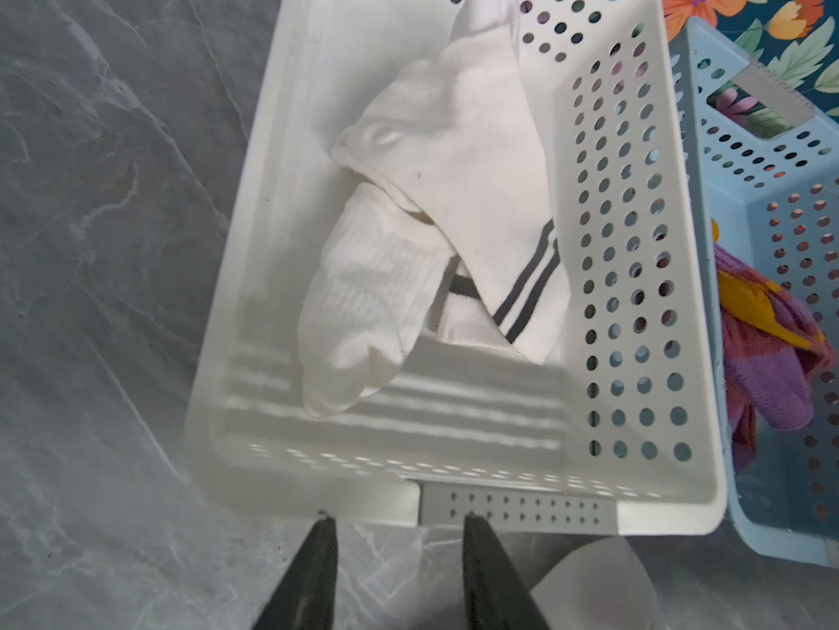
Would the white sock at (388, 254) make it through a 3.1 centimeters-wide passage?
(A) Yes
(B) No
B

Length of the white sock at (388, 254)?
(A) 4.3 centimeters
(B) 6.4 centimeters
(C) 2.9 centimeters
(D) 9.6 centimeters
D

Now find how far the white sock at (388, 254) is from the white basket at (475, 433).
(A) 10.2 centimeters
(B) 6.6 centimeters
A

